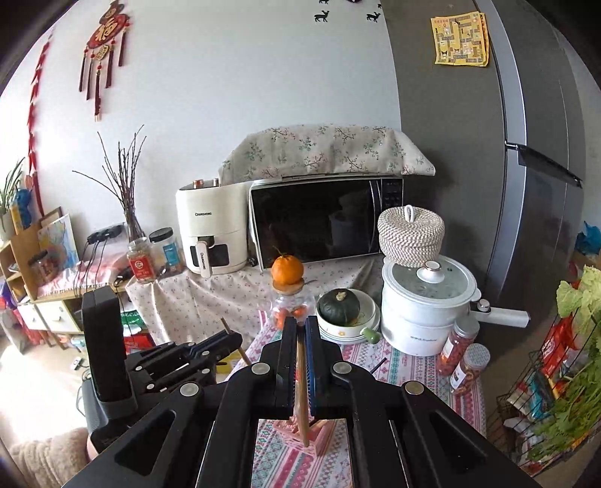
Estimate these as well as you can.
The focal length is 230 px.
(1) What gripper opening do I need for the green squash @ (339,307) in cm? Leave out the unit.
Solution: 10.1
